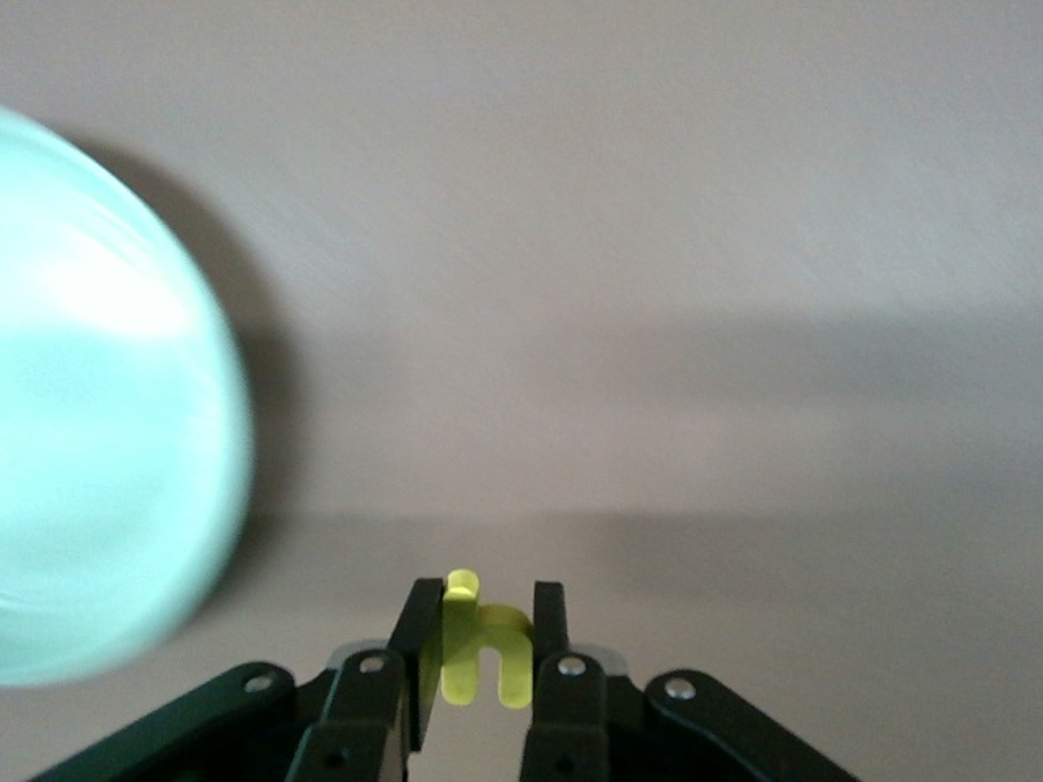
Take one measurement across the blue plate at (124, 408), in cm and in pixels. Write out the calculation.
Real span ≈ 16.8 cm
Edges: (125, 188), (125, 658)
Span in pixels = 658 - 188 = 470 px
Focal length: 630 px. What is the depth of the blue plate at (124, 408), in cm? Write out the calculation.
Depth = focal length × real span / span in pixels = 630 × 16.8 / 470 = 22.5 cm
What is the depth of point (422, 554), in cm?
24.0
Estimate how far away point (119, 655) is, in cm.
23.2
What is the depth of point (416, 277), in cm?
22.3
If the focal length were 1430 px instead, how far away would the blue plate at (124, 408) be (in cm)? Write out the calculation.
Depth = focal length × real span / span in pixels = 1430 × 16.8 / 470 = 51.1 cm
